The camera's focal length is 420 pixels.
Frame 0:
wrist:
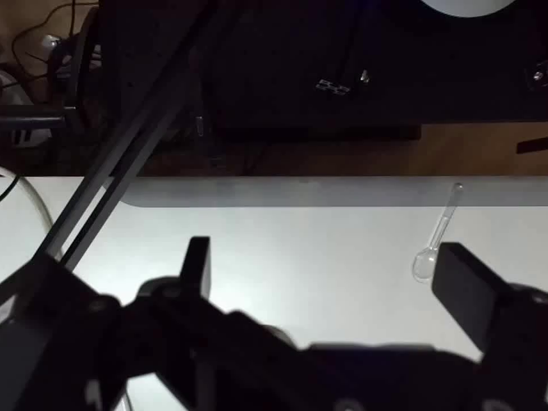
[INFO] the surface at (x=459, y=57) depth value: 56.7 cm
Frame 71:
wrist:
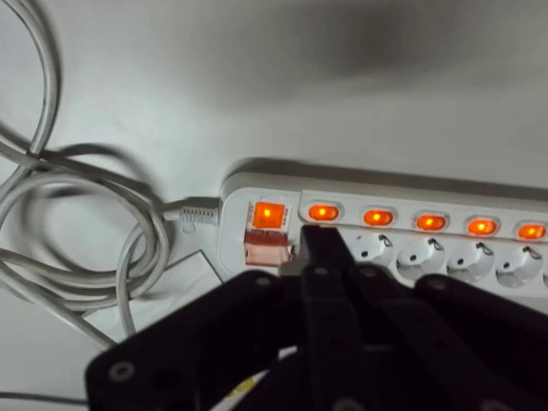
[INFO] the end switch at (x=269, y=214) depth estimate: 30.8 cm
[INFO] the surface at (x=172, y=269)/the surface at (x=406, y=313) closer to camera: the surface at (x=406, y=313)
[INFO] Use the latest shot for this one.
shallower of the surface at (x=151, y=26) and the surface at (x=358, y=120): the surface at (x=151, y=26)
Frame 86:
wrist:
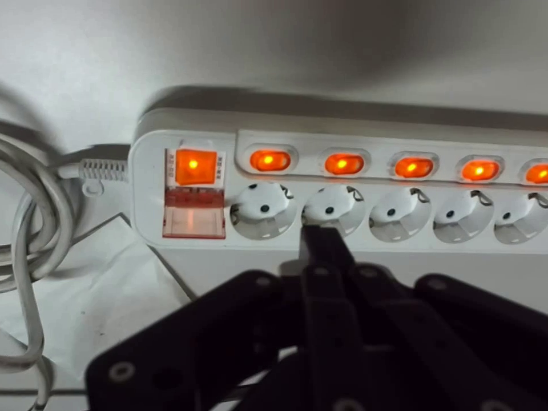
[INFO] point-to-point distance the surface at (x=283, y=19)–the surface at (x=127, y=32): 8.3 cm
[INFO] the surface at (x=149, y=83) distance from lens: 23.2 cm
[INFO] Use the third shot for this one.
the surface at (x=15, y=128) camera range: 23.2 cm
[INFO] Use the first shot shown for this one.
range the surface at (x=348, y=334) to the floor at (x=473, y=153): 91.4 cm
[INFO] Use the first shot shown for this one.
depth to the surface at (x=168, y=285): 11.5 cm
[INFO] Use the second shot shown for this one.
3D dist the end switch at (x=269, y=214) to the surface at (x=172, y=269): 10.5 cm
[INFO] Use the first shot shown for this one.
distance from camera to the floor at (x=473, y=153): 122.1 cm
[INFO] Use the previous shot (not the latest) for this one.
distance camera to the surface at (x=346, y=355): 8.5 cm
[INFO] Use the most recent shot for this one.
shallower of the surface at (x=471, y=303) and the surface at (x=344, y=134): the surface at (x=471, y=303)
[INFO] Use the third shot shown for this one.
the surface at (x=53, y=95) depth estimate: 22.6 cm
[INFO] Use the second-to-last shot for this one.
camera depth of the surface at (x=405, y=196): 32.0 cm
